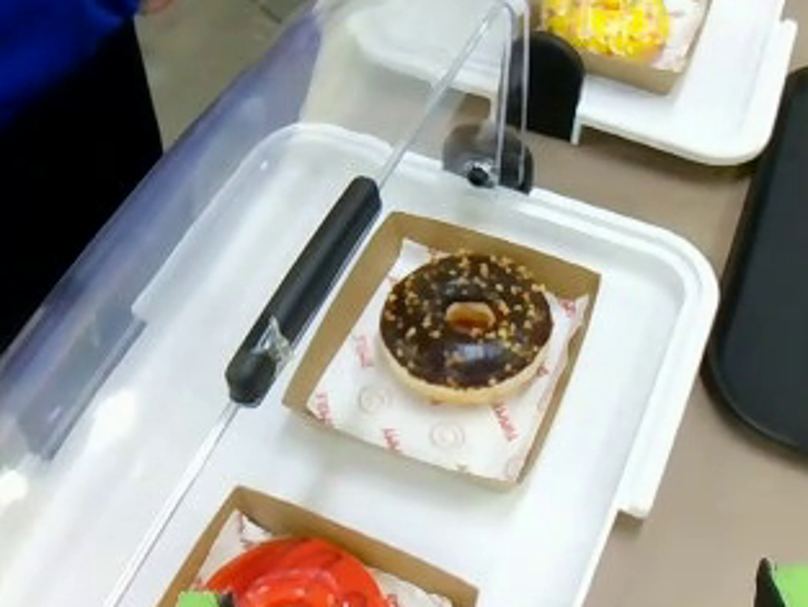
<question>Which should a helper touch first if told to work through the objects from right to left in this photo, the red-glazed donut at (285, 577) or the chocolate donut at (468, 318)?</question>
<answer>the chocolate donut</answer>
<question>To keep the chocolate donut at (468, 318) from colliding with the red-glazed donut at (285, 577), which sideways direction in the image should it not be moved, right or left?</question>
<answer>left</answer>
